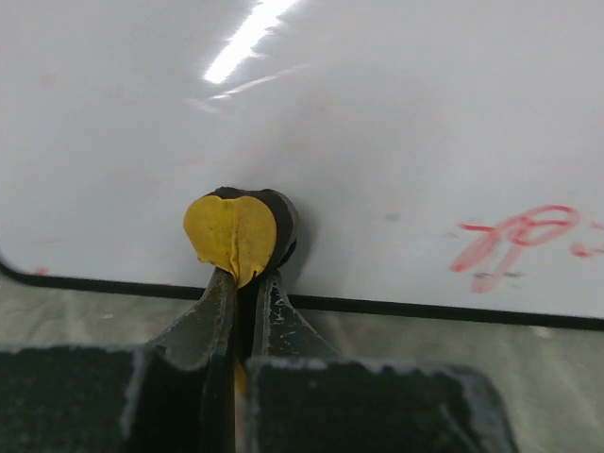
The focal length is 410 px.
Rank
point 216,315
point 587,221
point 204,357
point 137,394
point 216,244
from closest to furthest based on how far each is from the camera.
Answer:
point 137,394 < point 204,357 < point 216,315 < point 216,244 < point 587,221

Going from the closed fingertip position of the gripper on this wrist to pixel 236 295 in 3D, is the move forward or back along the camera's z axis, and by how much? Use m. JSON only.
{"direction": "back", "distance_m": 0.038}

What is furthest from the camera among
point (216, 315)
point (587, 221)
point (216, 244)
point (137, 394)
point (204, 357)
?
point (587, 221)

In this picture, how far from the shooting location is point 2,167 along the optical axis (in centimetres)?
14.2

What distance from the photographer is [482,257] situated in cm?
15.7

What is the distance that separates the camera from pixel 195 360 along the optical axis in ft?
0.221

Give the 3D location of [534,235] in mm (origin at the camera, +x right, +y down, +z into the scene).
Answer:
(84, 3, 154)

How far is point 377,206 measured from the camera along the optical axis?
146mm

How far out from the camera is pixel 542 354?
170mm

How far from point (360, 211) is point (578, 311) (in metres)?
0.101

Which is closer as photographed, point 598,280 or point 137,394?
point 137,394

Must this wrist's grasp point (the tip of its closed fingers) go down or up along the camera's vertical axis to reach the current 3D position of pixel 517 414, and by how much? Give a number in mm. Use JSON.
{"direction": "down", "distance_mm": 54}

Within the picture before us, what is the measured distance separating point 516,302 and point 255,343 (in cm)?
13.0

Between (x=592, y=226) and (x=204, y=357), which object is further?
(x=592, y=226)

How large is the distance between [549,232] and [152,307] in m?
0.161

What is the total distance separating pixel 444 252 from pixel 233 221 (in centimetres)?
8.1

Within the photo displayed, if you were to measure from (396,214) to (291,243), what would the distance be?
41 mm

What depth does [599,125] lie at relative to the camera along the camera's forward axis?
0.137 m

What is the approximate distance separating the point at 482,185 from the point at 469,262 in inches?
1.21

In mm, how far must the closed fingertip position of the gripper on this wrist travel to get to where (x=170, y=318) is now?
53

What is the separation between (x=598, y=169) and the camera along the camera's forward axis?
144mm

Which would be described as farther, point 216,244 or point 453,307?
point 453,307

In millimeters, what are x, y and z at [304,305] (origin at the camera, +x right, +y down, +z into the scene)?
(1, 33, 173)

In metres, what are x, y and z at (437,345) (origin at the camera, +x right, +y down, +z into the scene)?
(0.055, 0.049, 0.171)

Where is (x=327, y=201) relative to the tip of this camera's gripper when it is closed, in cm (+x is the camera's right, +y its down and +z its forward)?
(2.6, -2.7, -0.3)

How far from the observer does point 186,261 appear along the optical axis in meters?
0.156

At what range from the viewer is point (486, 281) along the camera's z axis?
6.37 inches
